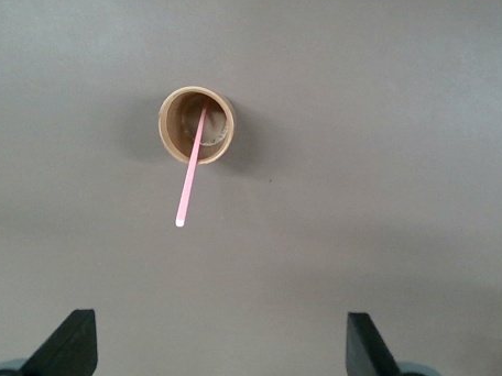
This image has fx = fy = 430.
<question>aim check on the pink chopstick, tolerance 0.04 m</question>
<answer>no</answer>
